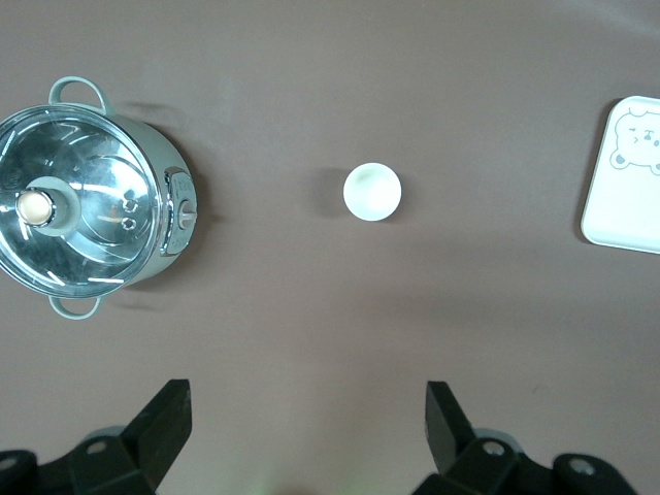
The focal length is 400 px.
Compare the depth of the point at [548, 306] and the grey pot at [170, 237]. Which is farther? the point at [548, 306]
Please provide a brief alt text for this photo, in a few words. Lidded pot and pale objects on a plain surface
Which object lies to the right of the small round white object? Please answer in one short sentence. A pale, flat item with rounded corners and a bear drawing lies to its right.
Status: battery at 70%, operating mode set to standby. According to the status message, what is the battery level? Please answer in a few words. 70%
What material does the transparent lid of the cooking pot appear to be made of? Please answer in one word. Glass
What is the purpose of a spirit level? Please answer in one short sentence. A spirit level shows whether a surface is truly horizontal or vertical.
